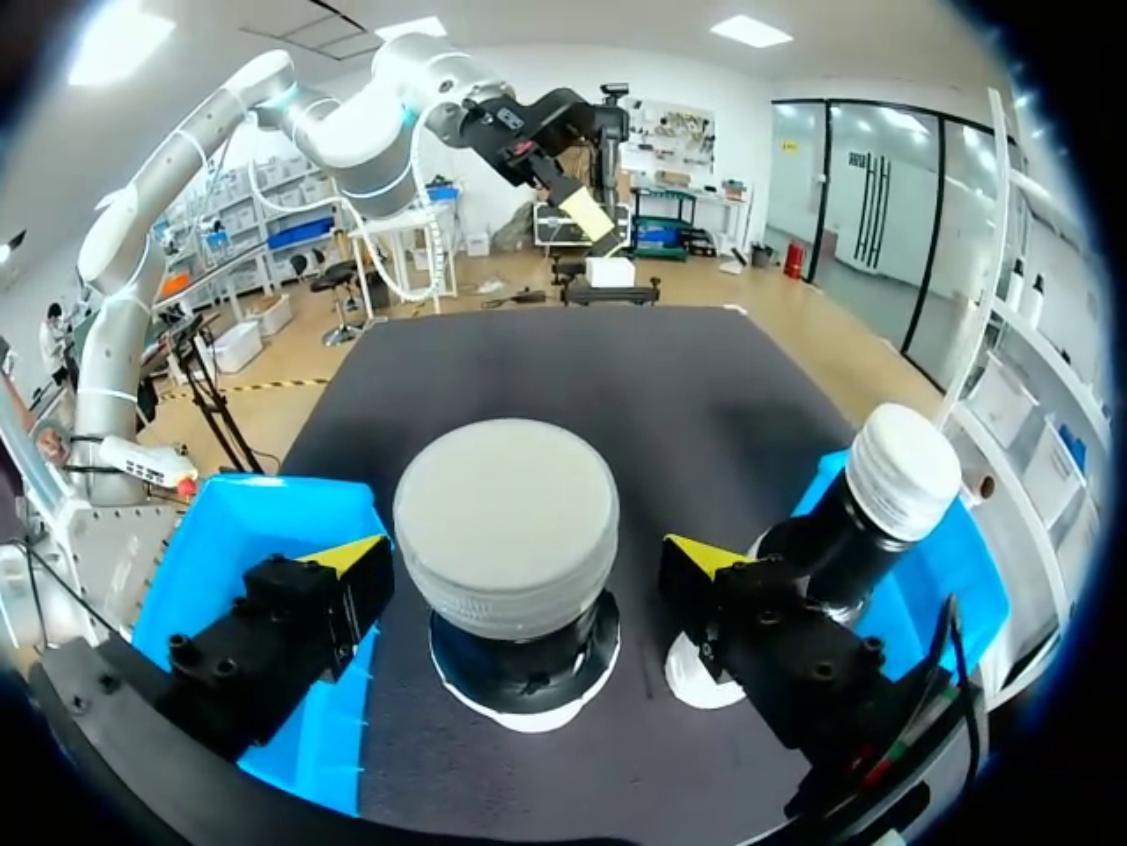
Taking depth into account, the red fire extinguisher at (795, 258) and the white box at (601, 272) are 266.8 cm apart.
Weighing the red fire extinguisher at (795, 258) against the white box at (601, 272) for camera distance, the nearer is the white box.
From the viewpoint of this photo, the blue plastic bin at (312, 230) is 308.1 cm away.
